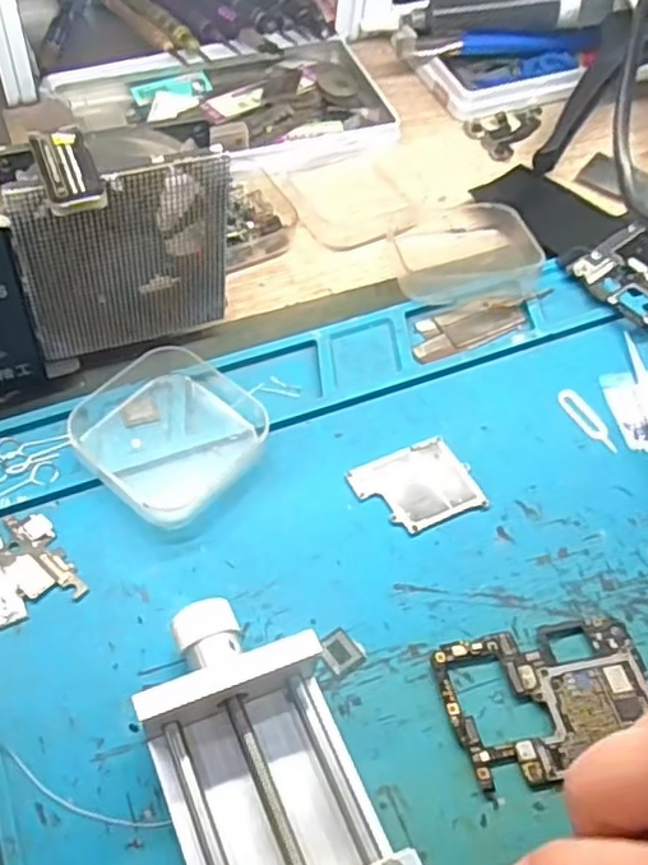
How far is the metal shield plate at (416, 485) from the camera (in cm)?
28.3
